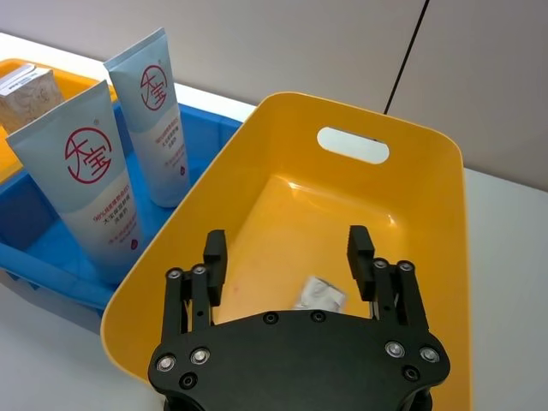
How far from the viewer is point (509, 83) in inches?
14.65

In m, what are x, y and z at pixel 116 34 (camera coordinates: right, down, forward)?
(-0.252, -0.269, 0.529)

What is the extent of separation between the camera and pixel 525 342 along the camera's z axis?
31.0 cm

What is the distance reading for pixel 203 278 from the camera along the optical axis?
146mm

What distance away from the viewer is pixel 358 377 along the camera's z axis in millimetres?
100

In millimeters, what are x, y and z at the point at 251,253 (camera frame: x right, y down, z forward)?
(-25, 50, 346)

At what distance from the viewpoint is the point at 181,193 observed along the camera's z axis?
0.366m

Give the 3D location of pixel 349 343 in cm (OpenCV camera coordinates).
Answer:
(2.4, 4.6, 11.0)

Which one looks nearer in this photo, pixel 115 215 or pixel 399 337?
pixel 399 337

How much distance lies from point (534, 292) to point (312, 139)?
0.917 feet

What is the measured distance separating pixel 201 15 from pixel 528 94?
0.414 meters

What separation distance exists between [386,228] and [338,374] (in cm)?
29.2

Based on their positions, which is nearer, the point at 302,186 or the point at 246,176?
the point at 246,176

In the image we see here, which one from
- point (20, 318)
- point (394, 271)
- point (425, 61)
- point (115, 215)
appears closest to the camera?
point (394, 271)

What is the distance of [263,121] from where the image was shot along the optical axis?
339 millimetres

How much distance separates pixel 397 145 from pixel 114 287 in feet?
0.968

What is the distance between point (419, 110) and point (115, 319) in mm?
414

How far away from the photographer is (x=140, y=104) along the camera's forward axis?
273mm

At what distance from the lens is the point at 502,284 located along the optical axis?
34.8 cm

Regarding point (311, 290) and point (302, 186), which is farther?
point (302, 186)

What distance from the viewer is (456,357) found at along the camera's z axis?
17.4 cm

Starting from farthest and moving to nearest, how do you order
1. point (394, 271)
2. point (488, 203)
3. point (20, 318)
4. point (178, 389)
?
1. point (488, 203)
2. point (20, 318)
3. point (394, 271)
4. point (178, 389)

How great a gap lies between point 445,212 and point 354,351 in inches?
7.85
